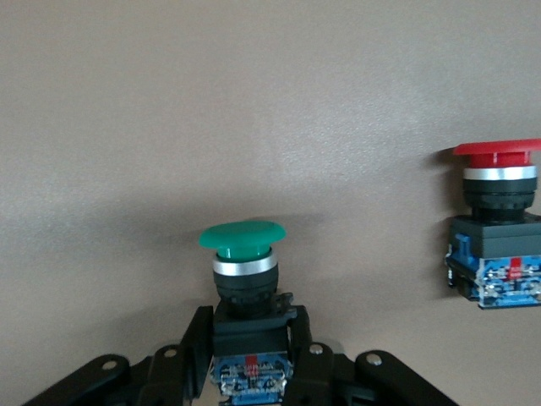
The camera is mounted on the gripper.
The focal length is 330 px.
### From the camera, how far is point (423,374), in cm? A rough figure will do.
18 centimetres

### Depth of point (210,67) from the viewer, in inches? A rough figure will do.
7 inches

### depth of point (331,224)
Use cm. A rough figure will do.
17 centimetres

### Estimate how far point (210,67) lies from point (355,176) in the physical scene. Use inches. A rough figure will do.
4 inches

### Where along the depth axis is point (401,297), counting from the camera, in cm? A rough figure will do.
18 centimetres

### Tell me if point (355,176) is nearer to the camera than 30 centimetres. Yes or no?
Yes

